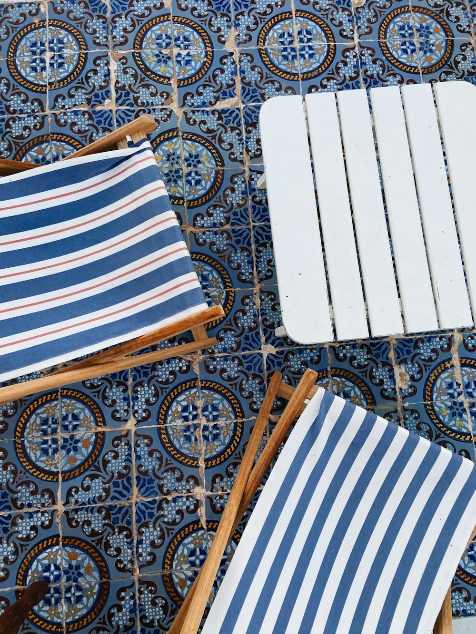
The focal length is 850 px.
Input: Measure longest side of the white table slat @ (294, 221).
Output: 2.0 feet
